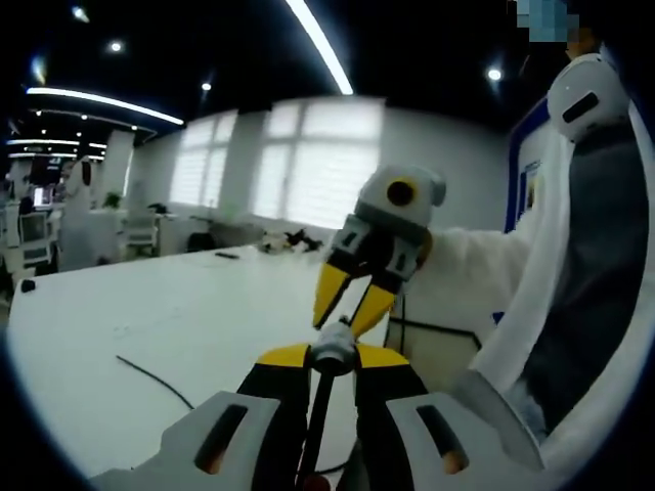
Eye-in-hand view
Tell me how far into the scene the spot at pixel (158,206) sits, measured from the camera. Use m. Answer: 2.660 meters
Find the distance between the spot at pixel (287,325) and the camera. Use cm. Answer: 64.0 centimeters
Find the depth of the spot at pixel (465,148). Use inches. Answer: 76.5 inches
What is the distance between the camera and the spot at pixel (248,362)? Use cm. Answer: 42.8 centimeters
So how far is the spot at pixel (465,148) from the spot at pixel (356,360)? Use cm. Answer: 267.5 centimeters
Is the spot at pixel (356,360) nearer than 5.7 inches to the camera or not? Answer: yes
